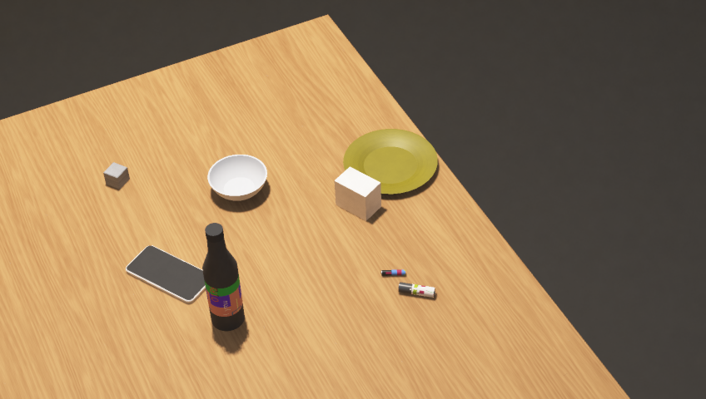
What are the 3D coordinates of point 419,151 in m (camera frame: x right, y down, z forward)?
(0.132, -0.095, 2.649)

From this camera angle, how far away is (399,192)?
8.402 feet

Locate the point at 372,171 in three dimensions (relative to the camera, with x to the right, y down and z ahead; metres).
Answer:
(0.039, -0.055, 2.621)

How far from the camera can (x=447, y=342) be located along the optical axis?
2320 millimetres

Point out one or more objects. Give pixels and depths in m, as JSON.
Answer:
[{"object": "cube", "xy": [116, 175], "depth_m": 2.594}, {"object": "bowl", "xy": [237, 177], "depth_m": 2.622}]

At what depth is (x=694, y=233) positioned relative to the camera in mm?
3373

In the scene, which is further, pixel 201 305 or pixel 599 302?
pixel 599 302

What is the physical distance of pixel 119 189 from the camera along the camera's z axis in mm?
2613

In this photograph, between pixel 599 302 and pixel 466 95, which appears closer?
pixel 599 302

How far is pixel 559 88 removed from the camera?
378.6 centimetres

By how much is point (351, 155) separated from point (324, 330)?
1.430 feet

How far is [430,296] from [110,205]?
0.66m

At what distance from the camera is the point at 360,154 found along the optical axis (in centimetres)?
264.9

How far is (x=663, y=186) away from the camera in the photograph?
11.468 ft

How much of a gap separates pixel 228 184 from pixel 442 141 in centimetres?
115.5

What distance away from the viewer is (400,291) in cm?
239.5

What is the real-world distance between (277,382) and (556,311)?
0.51 metres
